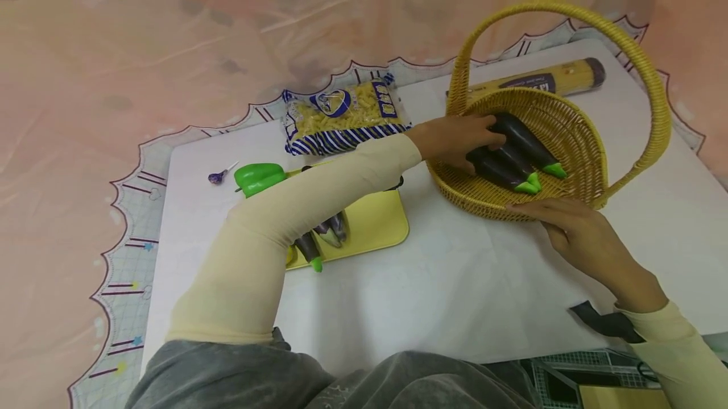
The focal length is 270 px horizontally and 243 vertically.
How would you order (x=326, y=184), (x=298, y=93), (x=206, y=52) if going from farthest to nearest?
(x=298, y=93) → (x=206, y=52) → (x=326, y=184)

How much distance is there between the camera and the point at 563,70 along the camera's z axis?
502 millimetres

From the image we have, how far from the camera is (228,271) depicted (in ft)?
0.668

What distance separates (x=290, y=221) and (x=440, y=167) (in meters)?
0.342

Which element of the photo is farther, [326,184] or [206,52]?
[206,52]

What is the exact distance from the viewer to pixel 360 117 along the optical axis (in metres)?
0.527

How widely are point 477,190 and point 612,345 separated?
29.9cm

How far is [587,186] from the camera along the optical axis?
0.407 metres

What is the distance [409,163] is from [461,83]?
0.614 feet

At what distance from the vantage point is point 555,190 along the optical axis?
0.454 meters

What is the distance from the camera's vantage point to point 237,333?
0.615 ft

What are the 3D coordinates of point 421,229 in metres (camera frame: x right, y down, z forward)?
(0.088, 0.048, 0.481)

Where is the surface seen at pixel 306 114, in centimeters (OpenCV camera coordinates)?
(-13.5, -20.8, 56.3)

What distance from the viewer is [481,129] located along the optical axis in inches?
14.57

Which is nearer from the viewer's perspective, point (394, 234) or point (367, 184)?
point (367, 184)

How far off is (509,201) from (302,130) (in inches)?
16.06

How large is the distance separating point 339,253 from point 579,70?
22.51 inches

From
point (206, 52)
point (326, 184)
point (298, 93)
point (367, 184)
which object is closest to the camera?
point (326, 184)

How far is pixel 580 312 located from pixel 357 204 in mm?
370

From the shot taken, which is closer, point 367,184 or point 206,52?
point 367,184

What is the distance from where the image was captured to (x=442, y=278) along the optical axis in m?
0.445

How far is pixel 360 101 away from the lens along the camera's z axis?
528 millimetres

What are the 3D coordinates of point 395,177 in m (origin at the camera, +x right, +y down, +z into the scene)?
(0.029, -0.037, 0.329)
